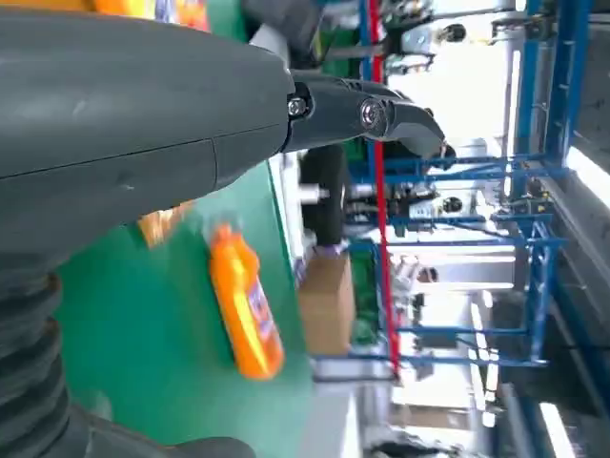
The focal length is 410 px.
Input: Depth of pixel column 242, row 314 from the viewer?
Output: Pixel column 242, row 314 sits about 0.650 m away.
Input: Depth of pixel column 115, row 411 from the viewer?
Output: Pixel column 115, row 411 sits about 0.455 m away.
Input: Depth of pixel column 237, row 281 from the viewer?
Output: Pixel column 237, row 281 sits about 0.633 m away.
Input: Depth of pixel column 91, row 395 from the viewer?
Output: Pixel column 91, row 395 sits about 0.422 m away.
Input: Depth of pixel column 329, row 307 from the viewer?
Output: Pixel column 329, row 307 sits about 1.098 m away.
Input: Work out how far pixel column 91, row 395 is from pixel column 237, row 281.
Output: Just about 0.254 m.
